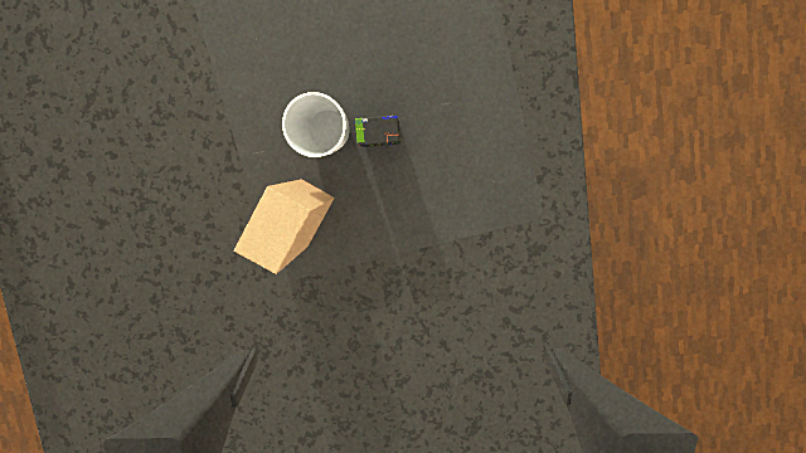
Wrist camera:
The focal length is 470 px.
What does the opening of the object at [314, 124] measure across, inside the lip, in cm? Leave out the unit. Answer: 4
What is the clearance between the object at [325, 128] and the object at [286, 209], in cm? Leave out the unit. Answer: 3
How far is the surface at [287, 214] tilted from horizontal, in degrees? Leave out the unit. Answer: 0
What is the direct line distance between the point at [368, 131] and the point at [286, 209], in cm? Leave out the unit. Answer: 8
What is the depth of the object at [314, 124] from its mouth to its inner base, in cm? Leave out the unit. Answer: 6
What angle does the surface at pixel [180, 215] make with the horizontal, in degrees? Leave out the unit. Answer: 0
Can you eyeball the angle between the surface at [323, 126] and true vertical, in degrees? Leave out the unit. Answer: 90
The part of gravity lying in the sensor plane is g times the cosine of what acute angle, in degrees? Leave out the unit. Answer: 82
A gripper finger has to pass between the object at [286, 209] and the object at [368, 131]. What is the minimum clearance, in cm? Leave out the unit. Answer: 5
